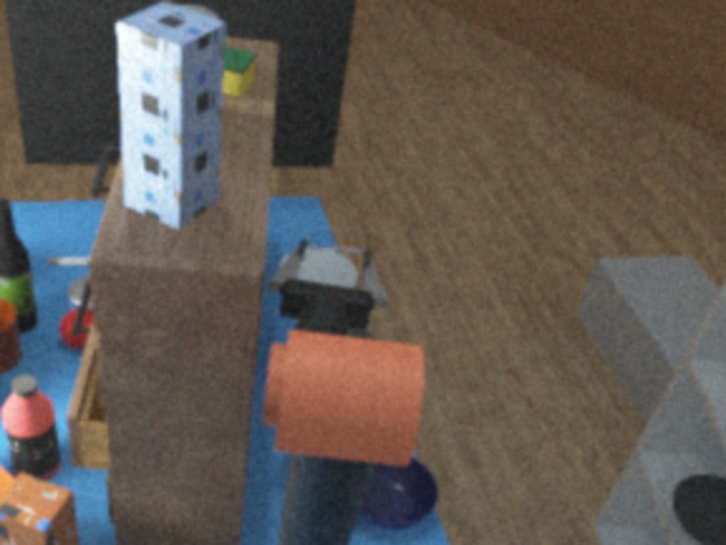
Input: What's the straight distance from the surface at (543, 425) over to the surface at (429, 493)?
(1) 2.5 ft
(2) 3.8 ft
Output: (2)
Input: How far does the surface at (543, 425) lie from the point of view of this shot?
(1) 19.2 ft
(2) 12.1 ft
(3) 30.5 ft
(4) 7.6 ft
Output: (4)
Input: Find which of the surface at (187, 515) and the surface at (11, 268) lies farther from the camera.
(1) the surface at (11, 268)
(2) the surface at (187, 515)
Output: (1)
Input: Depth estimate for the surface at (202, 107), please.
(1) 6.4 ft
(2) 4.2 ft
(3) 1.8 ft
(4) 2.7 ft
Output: (4)
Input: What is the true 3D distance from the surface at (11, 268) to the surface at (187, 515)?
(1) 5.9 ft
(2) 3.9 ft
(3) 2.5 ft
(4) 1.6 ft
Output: (4)
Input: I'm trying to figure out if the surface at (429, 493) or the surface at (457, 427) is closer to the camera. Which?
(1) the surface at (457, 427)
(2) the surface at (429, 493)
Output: (2)
